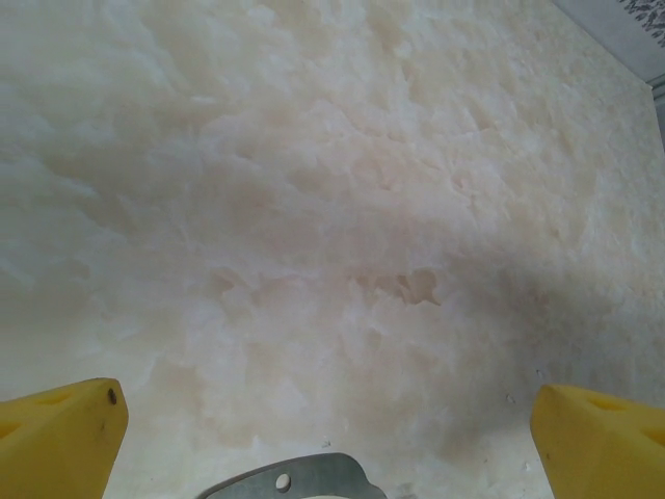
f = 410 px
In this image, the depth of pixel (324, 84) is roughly 29 centimeters.
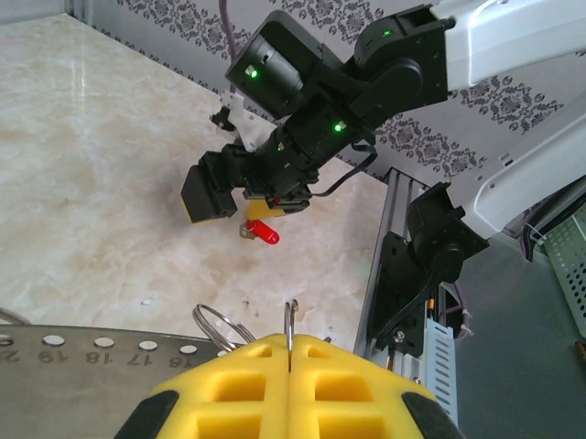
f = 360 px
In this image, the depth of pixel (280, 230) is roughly 49 centimeters.
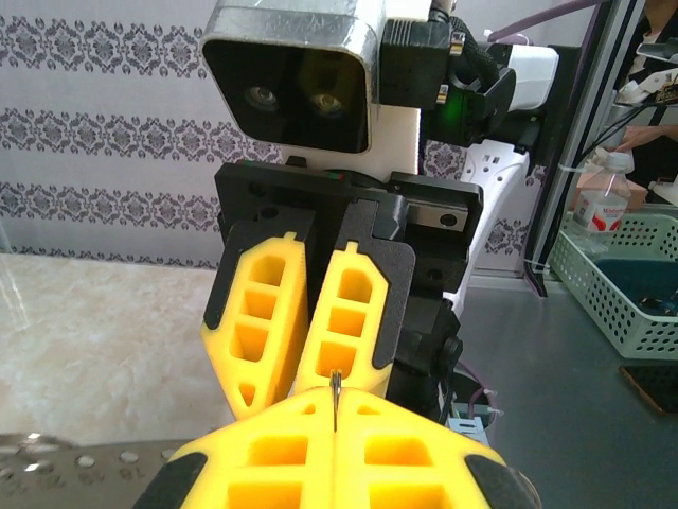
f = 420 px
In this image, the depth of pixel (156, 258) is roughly 81 centimeters.
